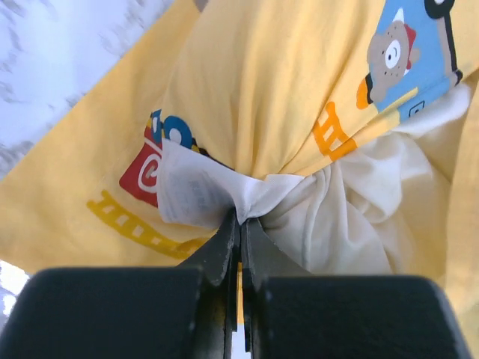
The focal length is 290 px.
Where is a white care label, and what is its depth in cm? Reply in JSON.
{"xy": [197, 188], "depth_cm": 12.9}
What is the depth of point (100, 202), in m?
0.156
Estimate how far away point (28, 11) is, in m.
0.145
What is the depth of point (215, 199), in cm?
12.9
